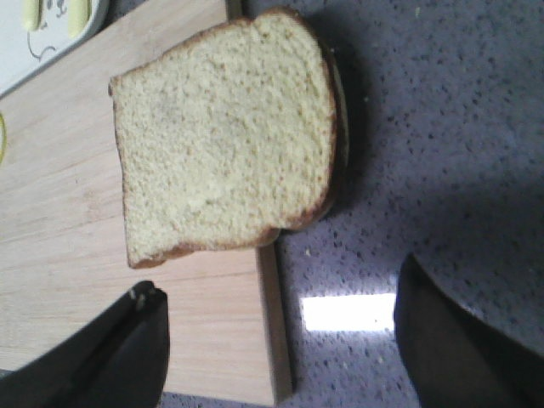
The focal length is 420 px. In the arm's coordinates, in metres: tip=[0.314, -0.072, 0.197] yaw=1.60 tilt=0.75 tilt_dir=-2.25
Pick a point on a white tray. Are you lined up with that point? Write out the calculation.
White tray: at (27, 51)
Going straight down, the gripper lands at: (395, 277)
Offset right in the picture: about -0.329 m
Offset up in the picture: about 0.195 m
Picture right, in the arm's axes = (cos(yaw), sin(yaw)) = (cos(1.60), sin(1.60)) = (-0.029, 1.000)
Picture up, in the arm's axes = (-sin(yaw), cos(yaw)) = (-1.000, -0.029)
Move = offset right * picture right + offset up * picture up = -0.329 * (-0.029, 1.000) + 0.195 * (-1.000, -0.029) = (-0.185, -0.335) m
Goal = tip + move = (0.314, -0.072) + (-0.185, -0.335) = (0.129, -0.407) m
Length of the move = sqrt((-0.185)^2 + (-0.335)^2) = 0.383 m
Lined up (within 0.02 m)? 0.383 >= 0.02, so no
